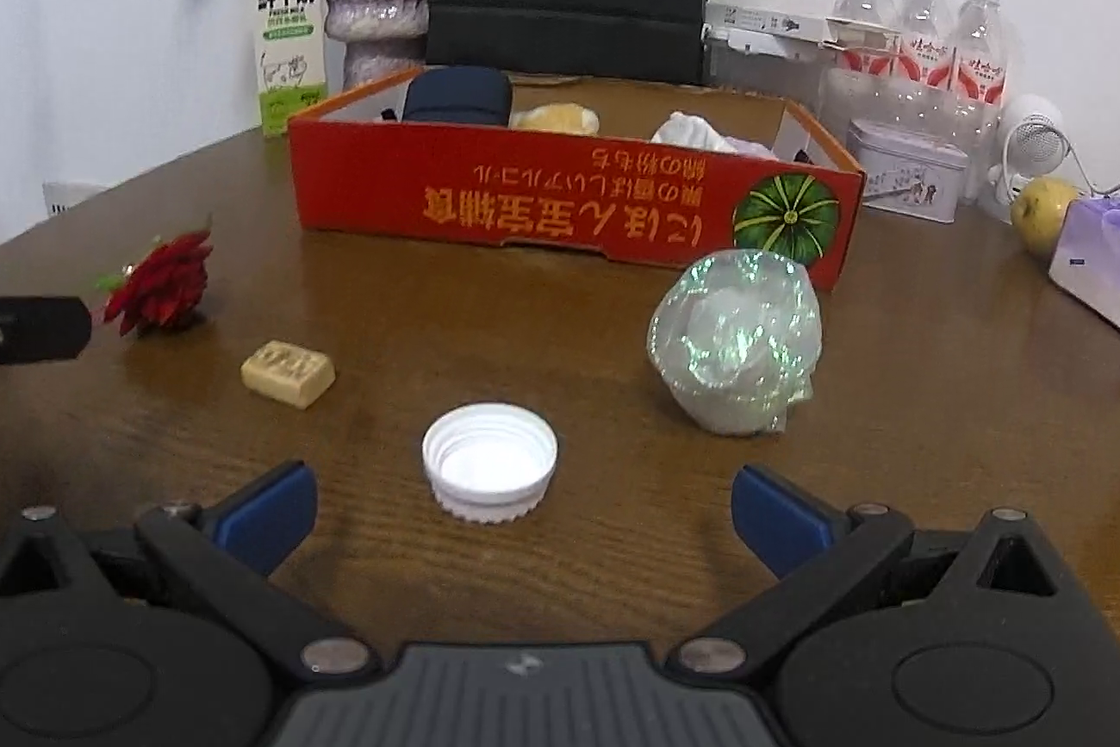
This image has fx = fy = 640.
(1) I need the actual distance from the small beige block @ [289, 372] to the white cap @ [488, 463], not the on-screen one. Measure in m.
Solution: ~0.093m
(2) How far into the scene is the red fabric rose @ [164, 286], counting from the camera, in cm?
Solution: ~25.8cm
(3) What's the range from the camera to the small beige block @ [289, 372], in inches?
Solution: ~9.1in
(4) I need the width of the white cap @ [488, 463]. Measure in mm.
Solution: ~41mm
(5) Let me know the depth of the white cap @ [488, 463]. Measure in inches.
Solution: ~7.5in
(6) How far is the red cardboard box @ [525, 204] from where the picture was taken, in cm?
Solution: ~34.5cm
